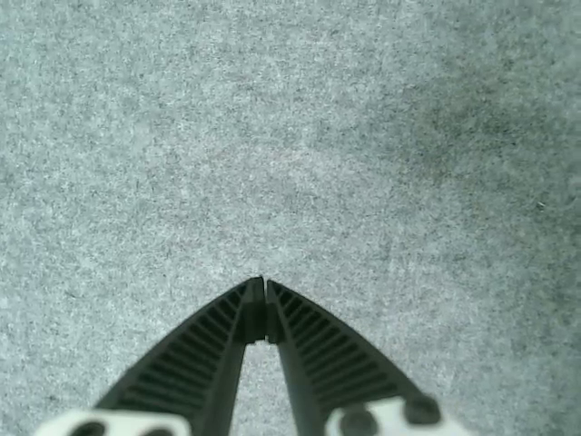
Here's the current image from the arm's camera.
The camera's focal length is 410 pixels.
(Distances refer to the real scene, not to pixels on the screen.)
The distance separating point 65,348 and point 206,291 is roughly 4.7 inches.
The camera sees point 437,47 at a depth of 9.7 inches.
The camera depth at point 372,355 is 3.6 inches.
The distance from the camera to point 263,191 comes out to 10.6 inches.
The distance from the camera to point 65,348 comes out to 11.9 inches.
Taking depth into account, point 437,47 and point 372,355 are 8.5 inches apart.
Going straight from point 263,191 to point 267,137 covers 1.4 inches.
